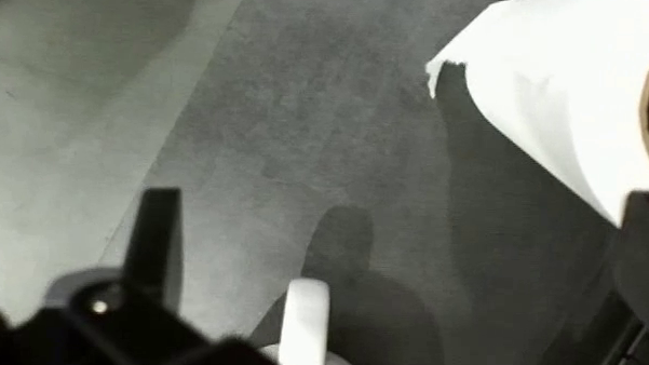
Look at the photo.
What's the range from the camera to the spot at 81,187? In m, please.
1.286 meters
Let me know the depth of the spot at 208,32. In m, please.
1.251 meters
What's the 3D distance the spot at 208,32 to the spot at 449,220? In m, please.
0.941 meters
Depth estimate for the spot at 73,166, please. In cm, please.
128.2 centimeters
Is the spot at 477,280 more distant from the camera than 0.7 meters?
no
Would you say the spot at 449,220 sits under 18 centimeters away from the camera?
no
